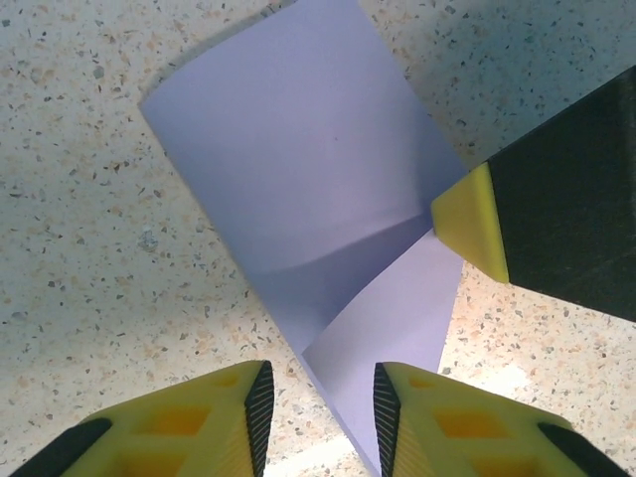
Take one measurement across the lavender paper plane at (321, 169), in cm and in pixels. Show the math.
Actual span ~ 16.2 cm
Edge pixels: (235, 35), (440, 354)
Apparent span = sqrt((440 - 235)**2 + (354 - 35)**2) = 379 px
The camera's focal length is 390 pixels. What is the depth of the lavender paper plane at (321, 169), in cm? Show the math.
Depth = focal length * actual span / apparent span = 390 * 16.2 / 379 = 16.7 cm
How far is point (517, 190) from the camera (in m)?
0.103
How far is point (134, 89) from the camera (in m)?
0.157
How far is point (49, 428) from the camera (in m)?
0.150
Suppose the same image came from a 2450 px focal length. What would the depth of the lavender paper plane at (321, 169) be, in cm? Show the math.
Depth = focal length * actual span / apparent span = 2450 * 16.2 / 379 = 104.7 cm
